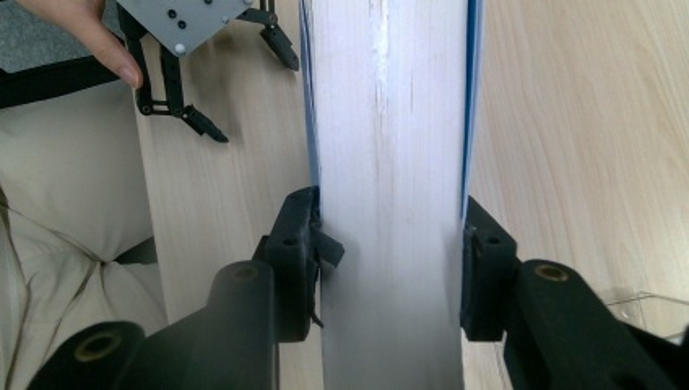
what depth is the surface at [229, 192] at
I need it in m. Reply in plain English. The depth of the surface at [229, 192] is 0.320 metres.
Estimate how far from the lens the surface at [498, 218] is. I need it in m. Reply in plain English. As far as I can tell, the surface at [498, 218] is 0.325 metres from the camera.
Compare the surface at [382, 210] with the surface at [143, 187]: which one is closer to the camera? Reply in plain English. Looking at the surface at [382, 210] and the surface at [143, 187], the camera sits closer to the surface at [382, 210].
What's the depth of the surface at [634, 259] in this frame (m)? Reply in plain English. The camera's distance to the surface at [634, 259] comes out to 0.326 metres.
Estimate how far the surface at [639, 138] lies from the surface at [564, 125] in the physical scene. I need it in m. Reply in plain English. The surface at [564, 125] and the surface at [639, 138] sit about 0.074 metres from each other.
